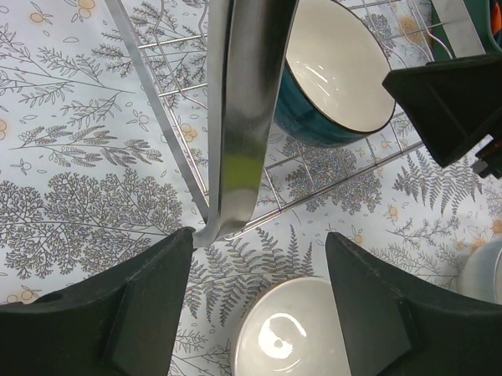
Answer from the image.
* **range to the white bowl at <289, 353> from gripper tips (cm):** 19.6
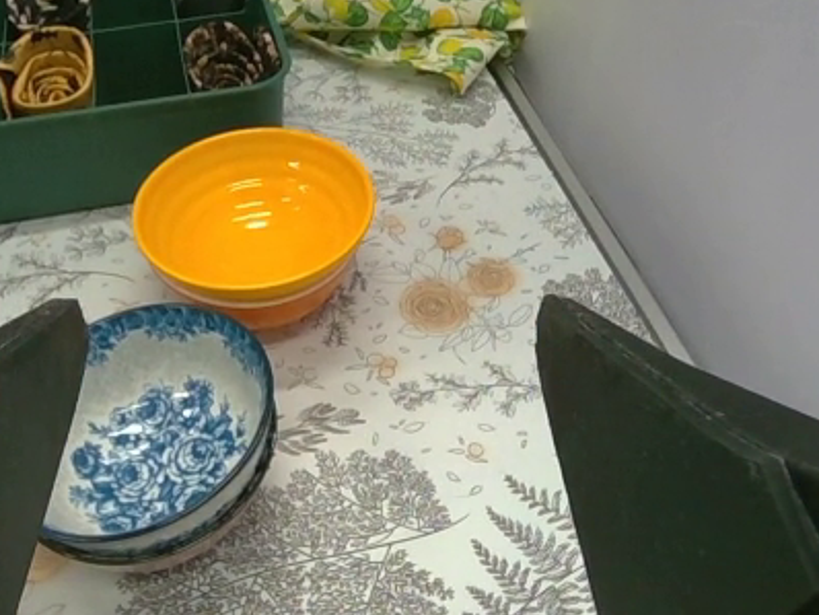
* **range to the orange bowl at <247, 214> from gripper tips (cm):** 31.3
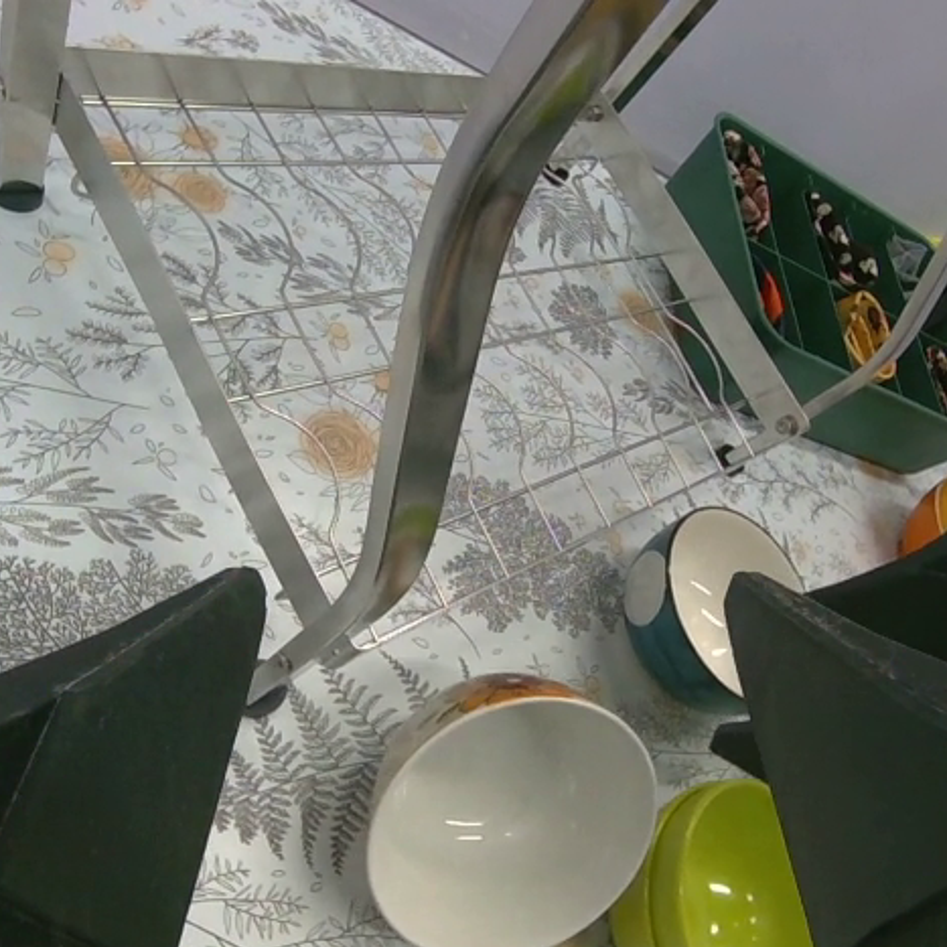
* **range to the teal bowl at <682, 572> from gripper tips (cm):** 29.2
